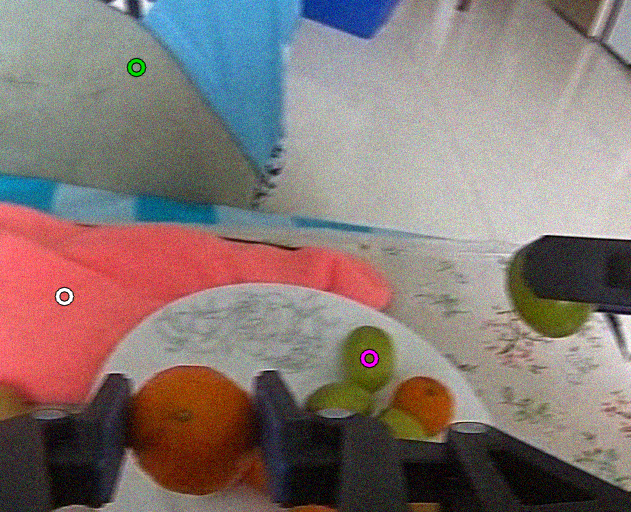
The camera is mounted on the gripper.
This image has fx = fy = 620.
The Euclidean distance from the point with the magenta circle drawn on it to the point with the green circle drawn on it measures 224 mm.
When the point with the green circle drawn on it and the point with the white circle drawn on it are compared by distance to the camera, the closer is the point with the white circle drawn on it.
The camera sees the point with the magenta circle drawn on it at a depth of 311 mm.
